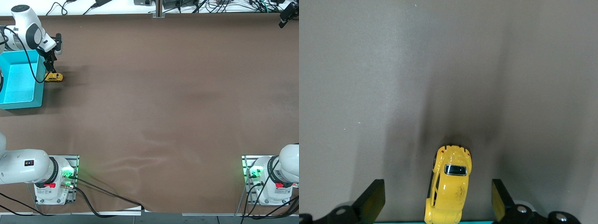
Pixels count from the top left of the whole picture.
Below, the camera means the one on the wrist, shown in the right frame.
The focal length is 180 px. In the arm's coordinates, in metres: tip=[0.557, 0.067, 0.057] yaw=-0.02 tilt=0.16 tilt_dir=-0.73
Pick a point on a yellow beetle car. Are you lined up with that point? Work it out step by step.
Yellow beetle car: pixel (448, 191)
Spot straight below the gripper: (435, 159)
Error right in the picture: about 0.012 m
Error up in the picture: about -0.029 m
Picture right, in the arm's axes = (cos(yaw), sin(yaw)) = (cos(-0.02), sin(-0.02)) = (1.000, -0.020)
Picture up, in the arm's axes = (-sin(yaw), cos(yaw)) = (0.020, 1.000)
Move = error right * picture right + error up * picture up = 0.012 * (1.000, -0.020) + (-0.029) * (0.020, 1.000) = (0.011, -0.029) m
Target = tip + move = (0.557, 0.067) + (0.011, -0.029) = (0.568, 0.038) m
Distance to move = sqrt(0.011^2 + (-0.029)^2) = 0.031 m
Lined up (within 0.02 m)? 0.031 >= 0.02, so no
